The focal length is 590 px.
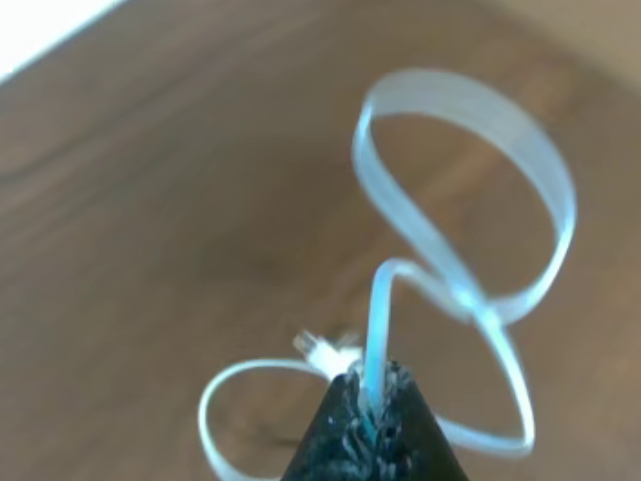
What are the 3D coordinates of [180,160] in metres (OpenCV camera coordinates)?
(-0.101, -0.059, 0.437)

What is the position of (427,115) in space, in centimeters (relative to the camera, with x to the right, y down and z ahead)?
(8.0, -9.3, 43.0)

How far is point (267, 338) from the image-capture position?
37.1 cm

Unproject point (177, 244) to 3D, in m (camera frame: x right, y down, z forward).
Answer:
(-0.096, 0.002, 0.407)

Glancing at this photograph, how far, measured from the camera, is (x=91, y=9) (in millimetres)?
495

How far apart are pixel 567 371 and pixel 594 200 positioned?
0.120 metres

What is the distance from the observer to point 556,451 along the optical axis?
0.324 metres

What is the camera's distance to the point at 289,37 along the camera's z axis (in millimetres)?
479

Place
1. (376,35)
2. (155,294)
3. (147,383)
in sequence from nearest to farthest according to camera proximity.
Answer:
(147,383) → (155,294) → (376,35)

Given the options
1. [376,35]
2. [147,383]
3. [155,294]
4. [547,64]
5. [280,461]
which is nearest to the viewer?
[280,461]

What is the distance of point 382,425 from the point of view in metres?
0.079

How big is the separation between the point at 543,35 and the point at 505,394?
0.286 m

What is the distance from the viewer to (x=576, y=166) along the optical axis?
39.9cm

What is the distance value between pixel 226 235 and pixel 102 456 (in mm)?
153

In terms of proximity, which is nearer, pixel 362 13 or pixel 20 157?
pixel 20 157

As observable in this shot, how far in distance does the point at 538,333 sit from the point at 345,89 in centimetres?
22.7

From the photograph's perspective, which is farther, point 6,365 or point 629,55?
point 629,55

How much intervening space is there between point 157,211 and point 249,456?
0.179m

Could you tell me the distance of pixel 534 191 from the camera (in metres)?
0.394

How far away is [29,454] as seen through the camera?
35.7 cm

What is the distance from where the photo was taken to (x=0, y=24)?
1.479 ft

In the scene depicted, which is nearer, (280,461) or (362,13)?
(280,461)

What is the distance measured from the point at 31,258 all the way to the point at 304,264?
0.616 ft
